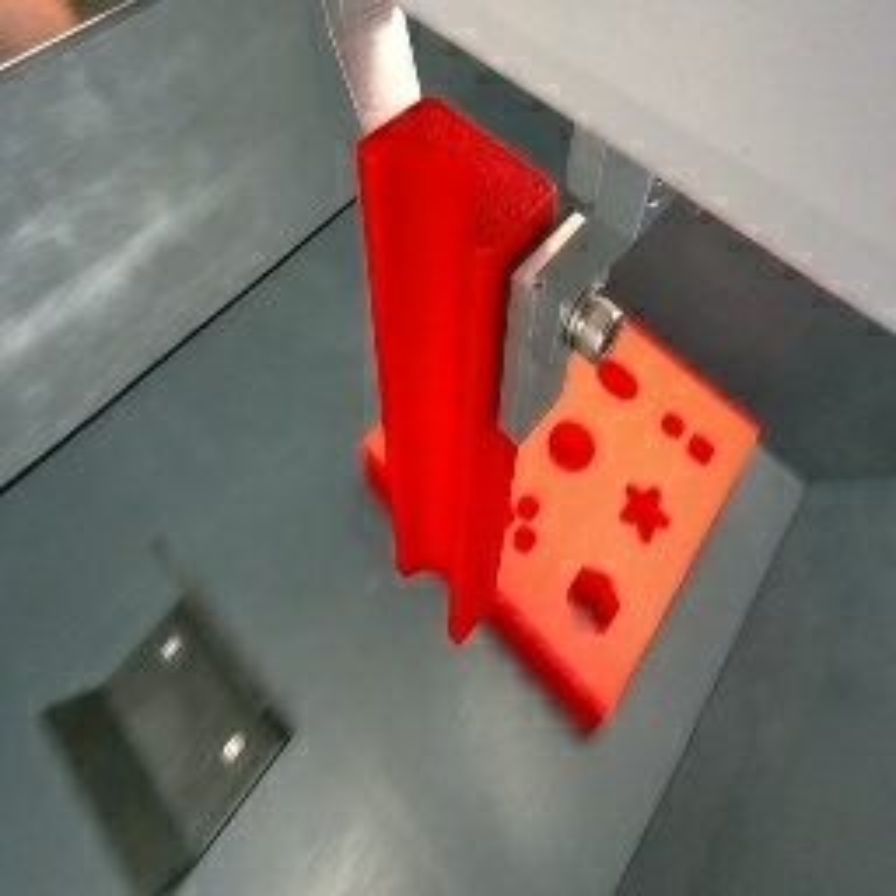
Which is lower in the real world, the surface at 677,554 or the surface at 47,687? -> The surface at 47,687.
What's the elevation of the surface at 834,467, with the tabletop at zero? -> Approx. 2.7 centimetres.
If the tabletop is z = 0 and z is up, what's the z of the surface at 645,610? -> Approx. 5.0 centimetres.
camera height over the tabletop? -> Approx. 41.3 centimetres.
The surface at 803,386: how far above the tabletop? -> Approx. 5.9 centimetres.
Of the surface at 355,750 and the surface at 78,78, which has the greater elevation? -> The surface at 78,78.
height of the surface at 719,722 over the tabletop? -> Approx. 1.6 centimetres.
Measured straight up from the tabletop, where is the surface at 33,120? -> Approx. 12.7 centimetres.
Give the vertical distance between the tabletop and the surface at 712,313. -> Approx. 5.6 centimetres.
